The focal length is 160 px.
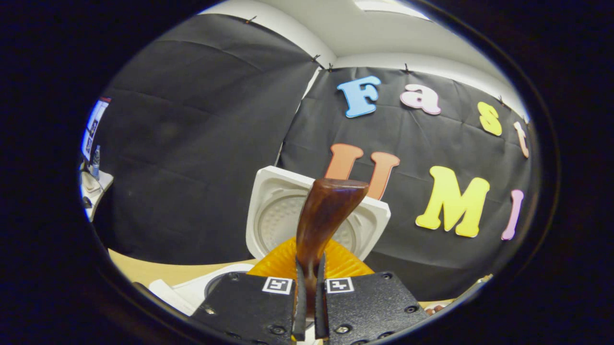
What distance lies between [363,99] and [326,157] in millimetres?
469

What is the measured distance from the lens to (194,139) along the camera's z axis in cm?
61.7

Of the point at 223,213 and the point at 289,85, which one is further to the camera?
the point at 289,85

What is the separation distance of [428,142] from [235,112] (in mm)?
953

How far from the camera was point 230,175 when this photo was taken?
2.314 feet

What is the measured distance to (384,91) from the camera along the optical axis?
0.702 metres

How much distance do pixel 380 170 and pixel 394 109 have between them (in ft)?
1.312

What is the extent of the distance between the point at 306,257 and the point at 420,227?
0.615 metres

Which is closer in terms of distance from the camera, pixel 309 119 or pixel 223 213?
pixel 223 213

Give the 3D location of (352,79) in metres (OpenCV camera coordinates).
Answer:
(0.311, -0.744, 0.829)

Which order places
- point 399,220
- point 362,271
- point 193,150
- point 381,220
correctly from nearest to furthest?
point 362,271, point 381,220, point 399,220, point 193,150

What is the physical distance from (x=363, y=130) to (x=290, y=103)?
1.617ft

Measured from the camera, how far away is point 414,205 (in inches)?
19.79

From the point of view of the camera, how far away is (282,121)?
85.9 cm

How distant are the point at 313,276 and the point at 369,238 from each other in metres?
0.165

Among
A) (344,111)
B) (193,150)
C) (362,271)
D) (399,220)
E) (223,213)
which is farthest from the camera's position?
(344,111)

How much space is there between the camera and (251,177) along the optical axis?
0.783 meters

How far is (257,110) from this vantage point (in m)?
0.730

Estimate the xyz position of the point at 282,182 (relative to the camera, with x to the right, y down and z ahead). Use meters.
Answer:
(-0.040, 0.014, 0.246)

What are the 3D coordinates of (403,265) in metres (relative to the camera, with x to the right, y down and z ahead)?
(0.392, 0.419, 0.430)

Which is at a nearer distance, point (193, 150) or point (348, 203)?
point (348, 203)

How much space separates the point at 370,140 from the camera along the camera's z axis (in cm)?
68.1

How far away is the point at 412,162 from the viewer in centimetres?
55.7
